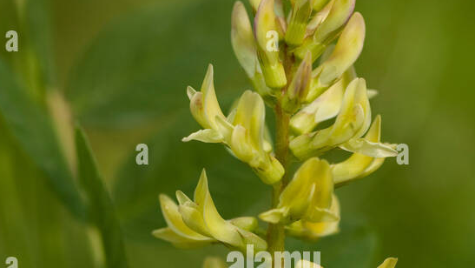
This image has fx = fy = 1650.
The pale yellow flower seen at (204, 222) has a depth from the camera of 8.6 in.
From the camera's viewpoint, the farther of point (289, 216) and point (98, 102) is point (98, 102).
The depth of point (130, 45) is 12.5 in.
